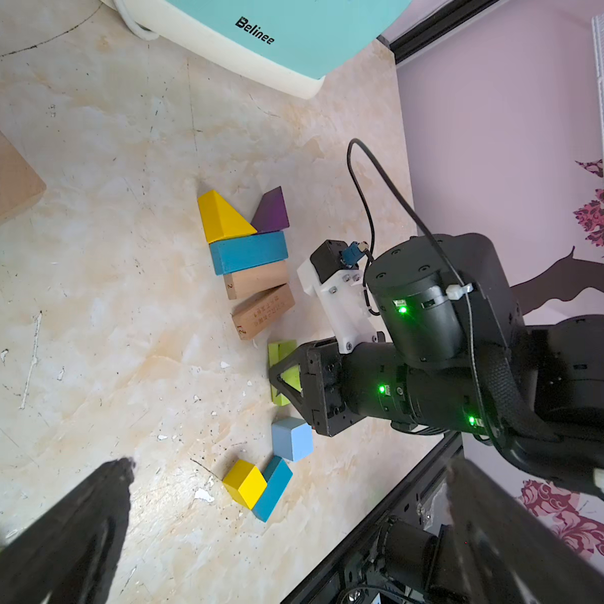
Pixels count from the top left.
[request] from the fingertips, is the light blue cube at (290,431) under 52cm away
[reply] Yes
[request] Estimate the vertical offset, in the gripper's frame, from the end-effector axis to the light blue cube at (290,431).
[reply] 18.3cm down
